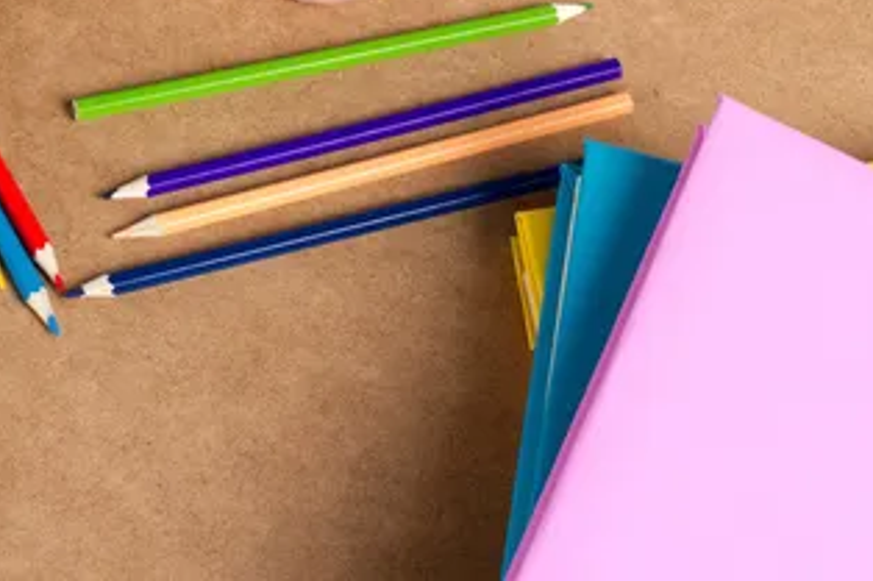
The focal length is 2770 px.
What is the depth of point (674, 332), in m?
0.84
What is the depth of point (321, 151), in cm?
90.6
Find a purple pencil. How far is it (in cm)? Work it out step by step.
Position in the image: (371, 132)
Endpoints: (115, 198), (621, 70)
Span in the image = sqrt((621 - 115)**2 + (198 - 70)**2) = 522 px
Actual span ~ 17.1 cm
Depth = focal length * actual span / span in the image = 2770 * 17.1 / 522 = 90.7 cm
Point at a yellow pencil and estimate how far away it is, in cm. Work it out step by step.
Position in the image: (379, 168)
Endpoints: (112, 234), (629, 101)
Span in the image = sqrt((629 - 112)**2 + (234 - 101)**2) = 534 px
Actual span ~ 17.5 cm
Depth = focal length * actual span / span in the image = 2770 * 17.5 / 534 = 90.8 cm
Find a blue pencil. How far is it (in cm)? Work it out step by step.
Position in the image: (309, 234)
Endpoints: (65, 296), (560, 173)
Span in the image = sqrt((560 - 65)**2 + (296 - 173)**2) = 510 px
Actual span ~ 16.3 cm
Depth = focal length * actual span / span in the image = 2770 * 16.3 / 510 = 88.5 cm
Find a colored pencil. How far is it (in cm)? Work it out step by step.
Position in the image: (323, 59)
Endpoints: (73, 109), (585, 9)
Span in the image = sqrt((585 - 73)**2 + (109 - 9)**2) = 522 px
Actual span ~ 17.3 cm
Depth = focal length * actual span / span in the image = 2770 * 17.3 / 522 = 91.8 cm
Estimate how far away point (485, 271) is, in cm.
89.8
